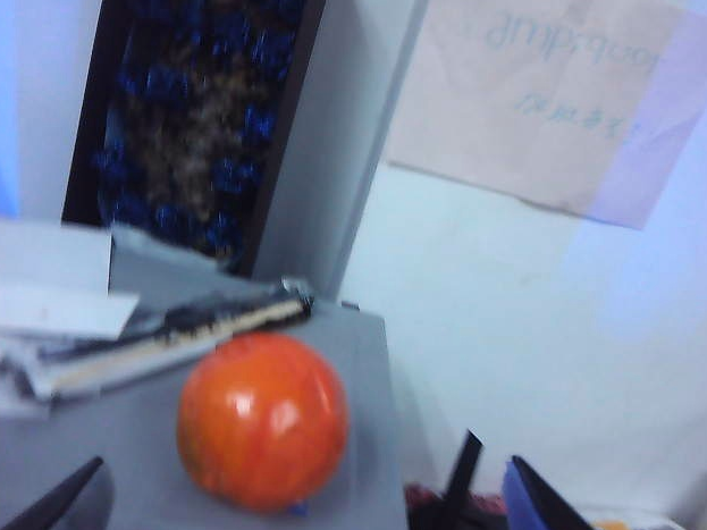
How far off is the surface at (59, 361) from whoever took this picture?
1: 0.281 m
2: 0.454 m
1
I'd like to know which is nearer the camera: the surface at (266, 343) or the surface at (566, 489).
1: the surface at (266, 343)
2: the surface at (566, 489)
1
What's the distance to the surface at (530, 274) from the camera position?
1: 0.573 m
2: 0.300 m
3: 1.093 m
4: 0.157 m
1
Range to the surface at (541, 338)?
1: 0.321 m
2: 0.602 m
2
For this image, determine the depth of the surface at (605, 40).
1: 0.251 m
2: 0.484 m
3: 0.932 m
2
